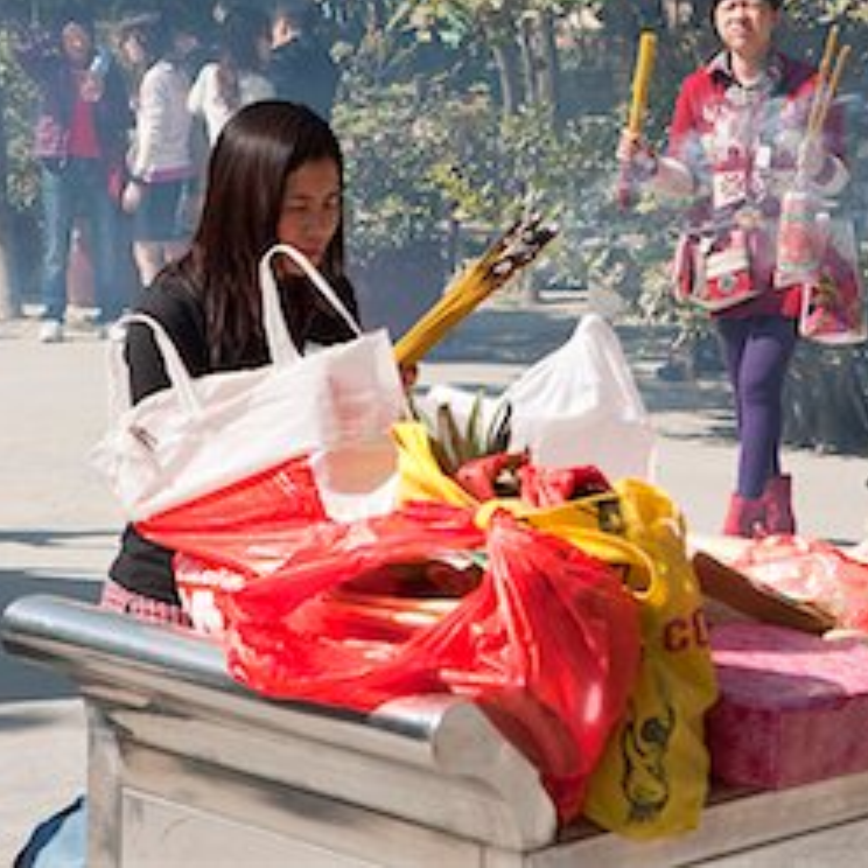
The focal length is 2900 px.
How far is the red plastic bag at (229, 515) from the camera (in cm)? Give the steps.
Opposite edges: (132, 530), (310, 460)
Actual span ≈ 21.5 cm
Span in the image = √((310 − 132)² + (530 − 460)²) = 191 px
Distance from the camera = focal length × actual span / span in the image = 2900 × 21.5 / 191 = 326.4 cm
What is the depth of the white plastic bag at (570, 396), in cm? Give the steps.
Opposite edges: (598, 312), (598, 468)
Actual span ≈ 18.3 cm
Span in the image = 468 − 312 = 156 px
Distance from the camera = focal length × actual span / span in the image = 2900 × 18.3 / 156 = 340.2 cm
